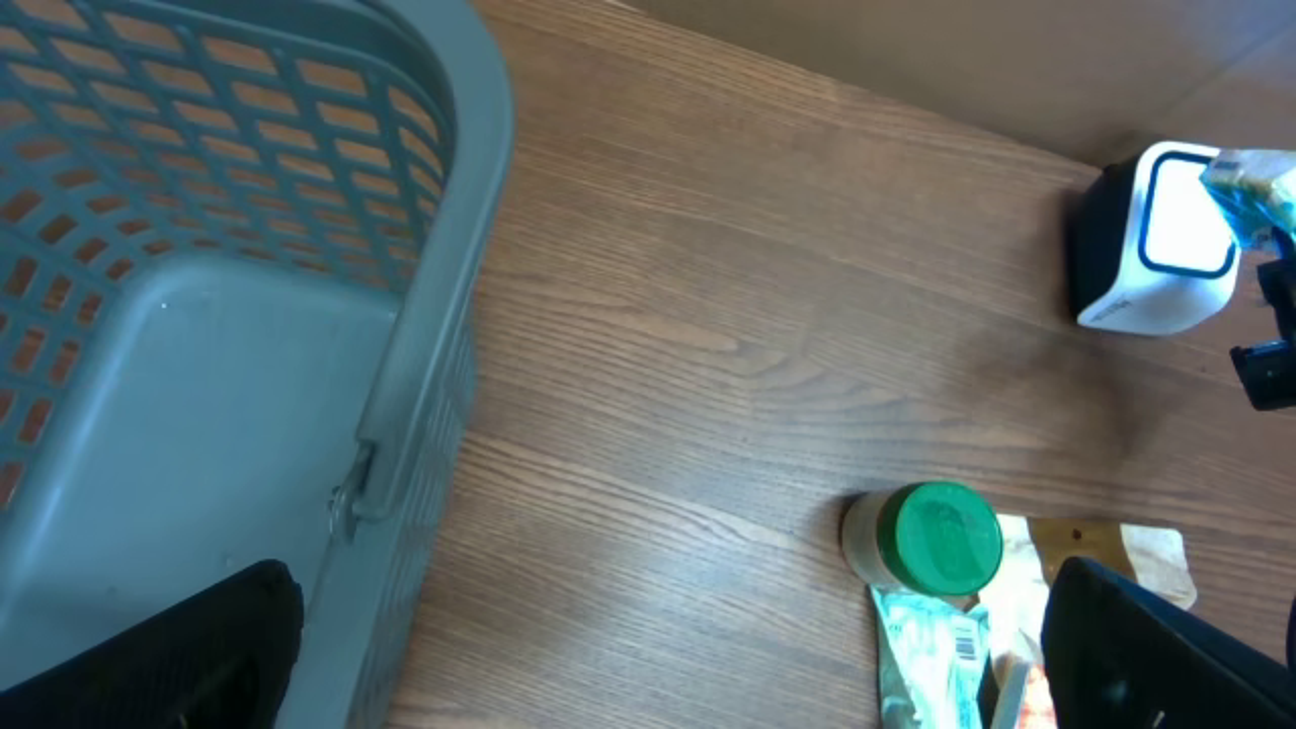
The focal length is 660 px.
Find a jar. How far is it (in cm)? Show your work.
Position in the image: (920, 529)
Edges: (843, 539), (1001, 539)
Span in the image = 1001 - 843 = 158 px
True span: about 9.7 cm
Depth = focal length * true span / span in the image = 660 * 9.7 / 158 = 40.5 cm
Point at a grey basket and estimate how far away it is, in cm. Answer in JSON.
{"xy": [258, 144], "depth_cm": 28.8}
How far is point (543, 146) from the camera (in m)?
0.511
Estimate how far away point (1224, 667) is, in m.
0.064
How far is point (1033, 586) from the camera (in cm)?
44.2
